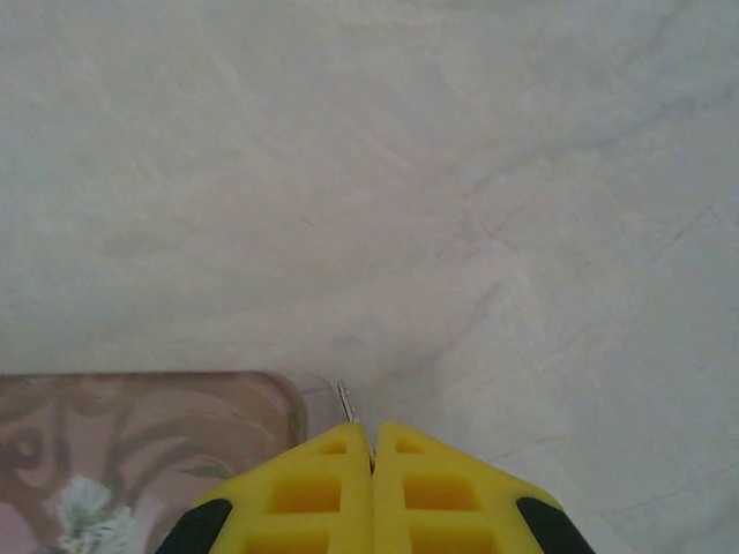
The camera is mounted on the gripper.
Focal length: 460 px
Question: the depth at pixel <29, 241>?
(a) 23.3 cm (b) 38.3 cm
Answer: a

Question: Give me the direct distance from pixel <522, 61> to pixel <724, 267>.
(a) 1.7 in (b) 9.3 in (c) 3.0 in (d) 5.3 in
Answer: d

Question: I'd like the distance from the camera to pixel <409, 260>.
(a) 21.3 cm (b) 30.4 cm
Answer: a

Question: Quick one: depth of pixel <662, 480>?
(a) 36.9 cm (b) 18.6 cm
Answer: b

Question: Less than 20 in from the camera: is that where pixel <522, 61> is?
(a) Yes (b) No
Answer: a

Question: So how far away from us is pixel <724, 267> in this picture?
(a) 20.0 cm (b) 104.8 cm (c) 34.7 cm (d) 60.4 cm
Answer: a

